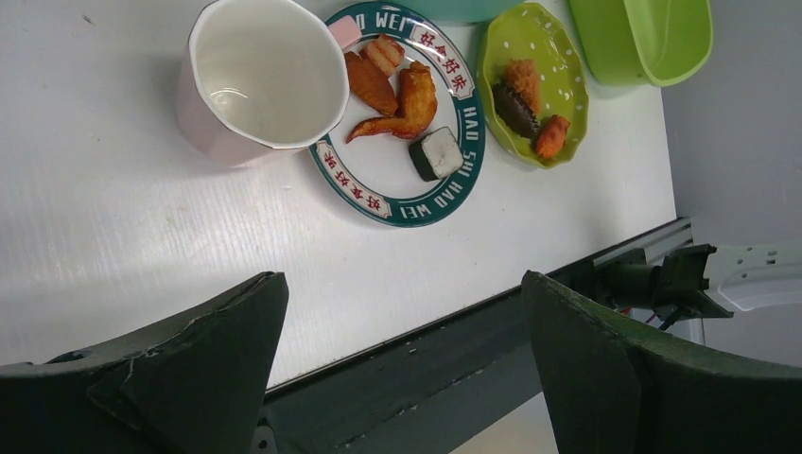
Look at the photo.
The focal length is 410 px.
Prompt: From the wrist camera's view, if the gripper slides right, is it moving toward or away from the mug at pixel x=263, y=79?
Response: Away from

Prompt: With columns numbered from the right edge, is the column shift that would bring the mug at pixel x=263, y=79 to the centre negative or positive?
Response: Negative

